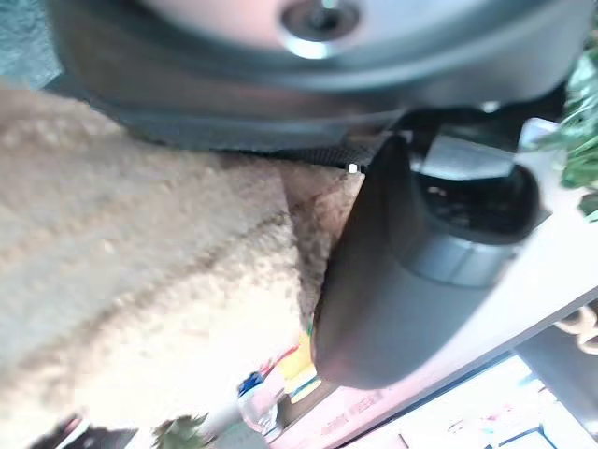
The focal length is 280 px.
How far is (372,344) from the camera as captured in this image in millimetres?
81

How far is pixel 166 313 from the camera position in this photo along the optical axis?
0.08 meters

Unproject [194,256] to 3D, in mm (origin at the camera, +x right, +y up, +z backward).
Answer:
(-34, -6, -81)

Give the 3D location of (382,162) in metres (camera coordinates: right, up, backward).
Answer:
(0.016, 0.017, -0.063)

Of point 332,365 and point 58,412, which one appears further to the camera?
point 332,365

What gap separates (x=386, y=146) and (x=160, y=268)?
0.220ft

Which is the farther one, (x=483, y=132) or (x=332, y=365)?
(x=332, y=365)

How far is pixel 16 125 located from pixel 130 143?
0.03 m

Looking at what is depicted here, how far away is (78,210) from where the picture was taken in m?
0.07

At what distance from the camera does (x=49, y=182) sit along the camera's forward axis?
0.07 meters

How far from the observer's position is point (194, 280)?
8.1 centimetres

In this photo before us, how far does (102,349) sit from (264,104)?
7.1cm

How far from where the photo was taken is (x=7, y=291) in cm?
6.0

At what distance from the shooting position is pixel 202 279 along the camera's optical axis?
8.2cm

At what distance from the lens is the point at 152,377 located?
0.260ft

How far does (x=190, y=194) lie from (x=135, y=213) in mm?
15

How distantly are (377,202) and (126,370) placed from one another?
7.8 centimetres

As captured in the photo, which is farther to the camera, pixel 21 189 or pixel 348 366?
pixel 348 366

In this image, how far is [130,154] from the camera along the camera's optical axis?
81 mm

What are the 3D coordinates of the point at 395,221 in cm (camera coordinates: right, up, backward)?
(1.8, 0.3, -6.0)

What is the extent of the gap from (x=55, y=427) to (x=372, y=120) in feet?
0.33
